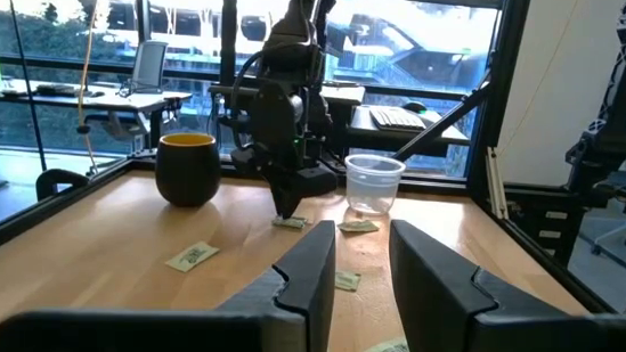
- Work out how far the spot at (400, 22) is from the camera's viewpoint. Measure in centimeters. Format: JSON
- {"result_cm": 319.4}
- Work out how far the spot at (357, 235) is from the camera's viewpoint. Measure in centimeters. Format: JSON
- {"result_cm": 56.5}
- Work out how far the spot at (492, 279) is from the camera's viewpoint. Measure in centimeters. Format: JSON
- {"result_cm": 6.9}
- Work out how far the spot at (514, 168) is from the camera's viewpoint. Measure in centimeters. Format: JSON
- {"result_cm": 302.9}
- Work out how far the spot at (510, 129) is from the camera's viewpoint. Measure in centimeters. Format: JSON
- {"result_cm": 293.6}
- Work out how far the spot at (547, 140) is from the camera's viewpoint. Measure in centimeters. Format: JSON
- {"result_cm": 295.2}
